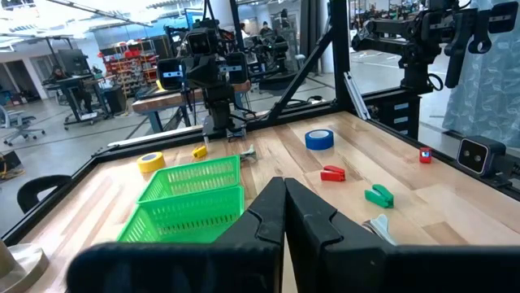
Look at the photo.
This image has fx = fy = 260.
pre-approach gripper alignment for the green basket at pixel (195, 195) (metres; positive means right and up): -0.107, -0.137
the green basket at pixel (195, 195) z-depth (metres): 0.378
